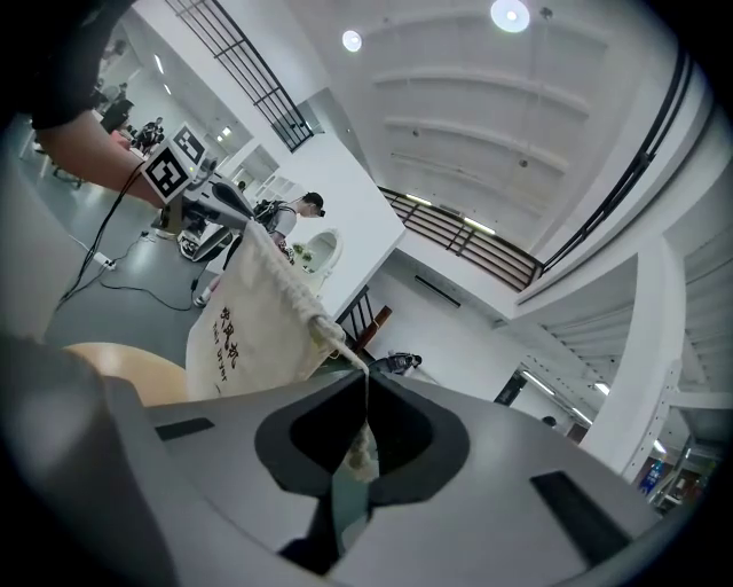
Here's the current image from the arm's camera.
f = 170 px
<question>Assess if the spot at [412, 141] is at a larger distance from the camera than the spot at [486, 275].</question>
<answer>yes</answer>
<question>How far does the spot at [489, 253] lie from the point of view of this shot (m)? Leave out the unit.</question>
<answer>2.85</answer>
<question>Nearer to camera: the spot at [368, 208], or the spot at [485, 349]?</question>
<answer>spot at [368, 208]</answer>
